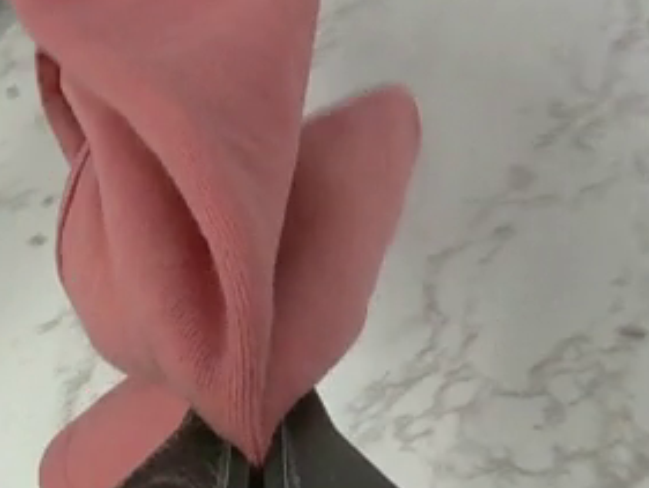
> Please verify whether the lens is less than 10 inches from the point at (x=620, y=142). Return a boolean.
false
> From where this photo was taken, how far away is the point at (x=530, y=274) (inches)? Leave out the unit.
18.3
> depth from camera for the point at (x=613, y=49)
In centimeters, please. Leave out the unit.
48.3
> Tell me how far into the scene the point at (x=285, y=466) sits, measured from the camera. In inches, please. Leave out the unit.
3.8
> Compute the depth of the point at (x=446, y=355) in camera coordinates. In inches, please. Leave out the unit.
18.2
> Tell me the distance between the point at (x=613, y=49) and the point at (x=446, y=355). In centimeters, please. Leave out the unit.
18.3
